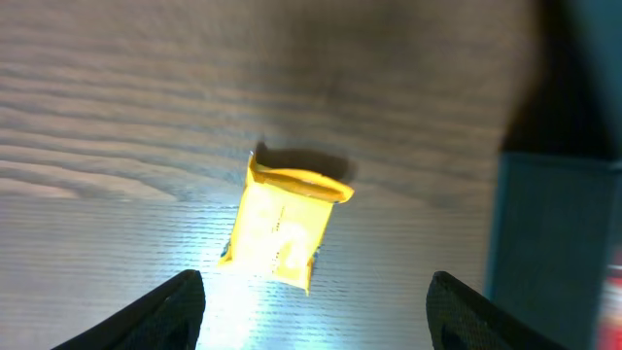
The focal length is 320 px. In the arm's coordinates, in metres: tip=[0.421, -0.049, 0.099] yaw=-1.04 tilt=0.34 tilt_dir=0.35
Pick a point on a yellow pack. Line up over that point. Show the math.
Yellow pack: at (290, 195)
Spot straight below the gripper: (303, 217)
Error right in the picture: about -0.008 m
Error up in the picture: about 0.013 m
Picture right, in the arm's axes = (cos(yaw), sin(yaw)) = (cos(-1.04), sin(-1.04)) = (0.506, -0.862)
Picture up, in the arm's axes = (-sin(yaw), cos(yaw)) = (0.862, 0.506)
Move = error right * picture right + error up * picture up = -0.008 * (0.506, -0.862) + 0.013 * (0.862, 0.506) = (0.007, 0.013) m
New position = tip + move = (0.421, -0.049) + (0.007, 0.013) = (0.428, -0.036) m
Distance to move = sqrt(0.007^2 + 0.013^2) = 0.015 m
Already lined up (within 0.02 m)? 0.015 < 0.02, so yes
